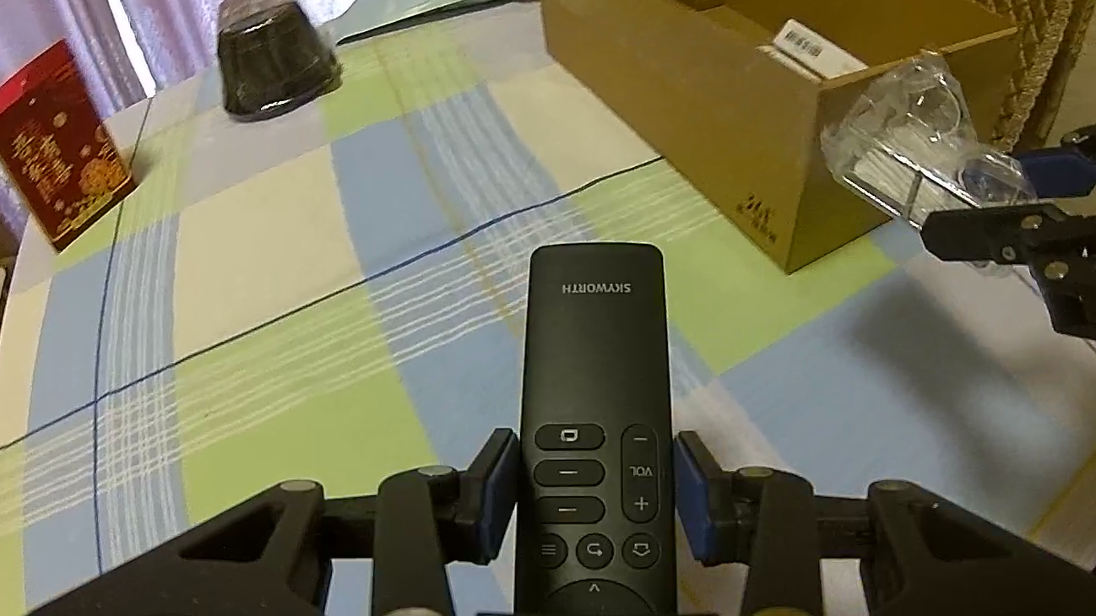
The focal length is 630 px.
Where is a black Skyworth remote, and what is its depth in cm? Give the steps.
Position in the image: (596, 497)
Endpoints: (521, 430), (670, 430)
Size in the image = 670 - 521 = 149 px
Actual size ~ 3.7 cm
Distance = focal length * actual size / size in the image = 630 * 3.7 / 149 = 15.6 cm
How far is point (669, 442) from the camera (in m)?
0.150
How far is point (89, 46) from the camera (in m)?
1.039
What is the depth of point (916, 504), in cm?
8.5
